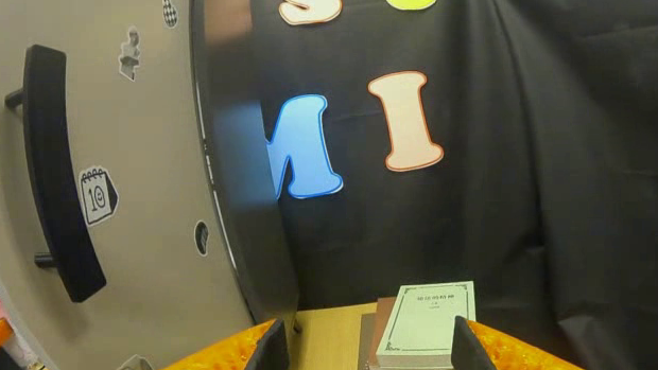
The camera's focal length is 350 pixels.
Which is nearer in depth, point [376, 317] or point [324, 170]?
point [376, 317]
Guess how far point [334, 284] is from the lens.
84.3cm
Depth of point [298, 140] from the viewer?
82.4cm
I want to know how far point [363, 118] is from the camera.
82.5cm
